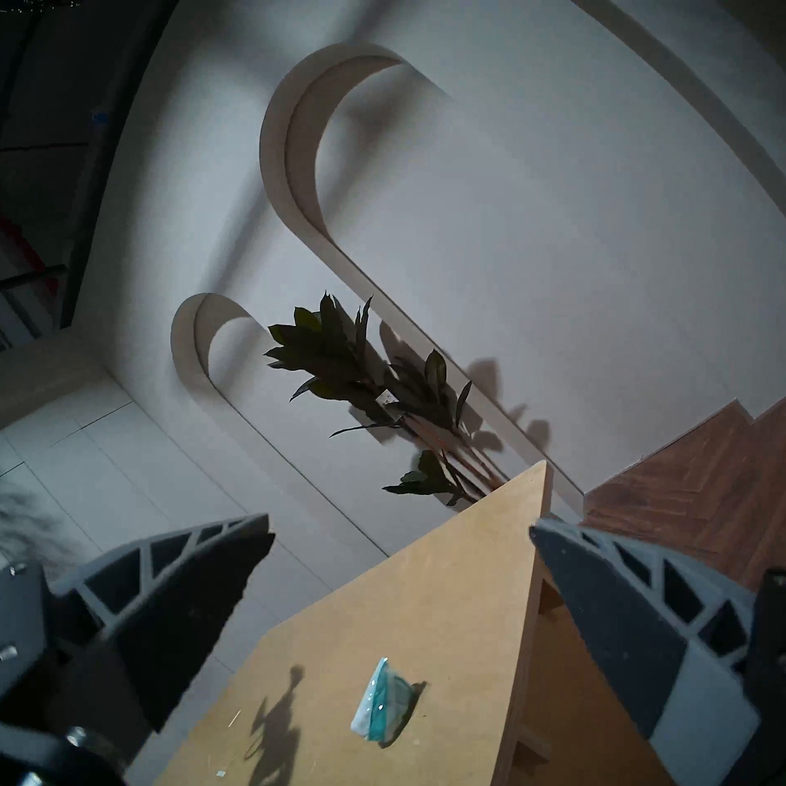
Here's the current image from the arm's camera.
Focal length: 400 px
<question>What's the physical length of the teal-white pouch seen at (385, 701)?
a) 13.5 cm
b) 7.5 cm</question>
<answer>b)</answer>
